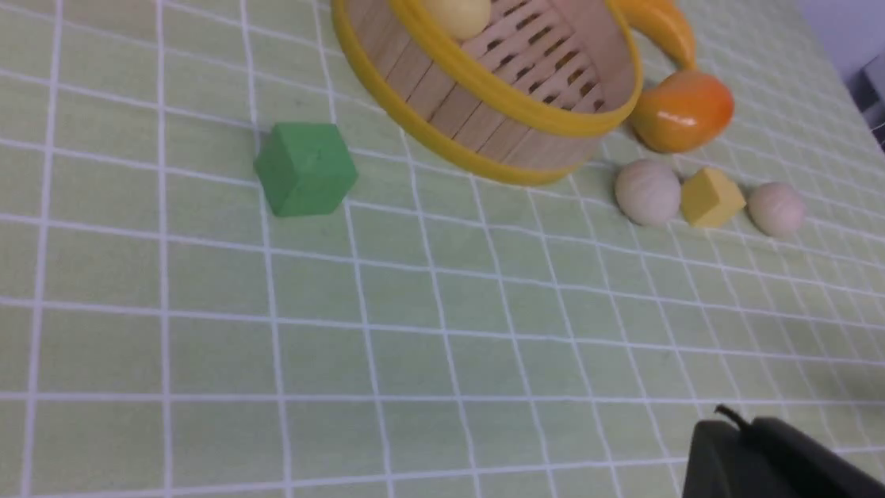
1. What's the depth of the yellow cube in this frame? Answer in centimeters.
57.6
2. For a two-finger grasp, how wide is the yellow cube? Answer in centimeters.
4.6
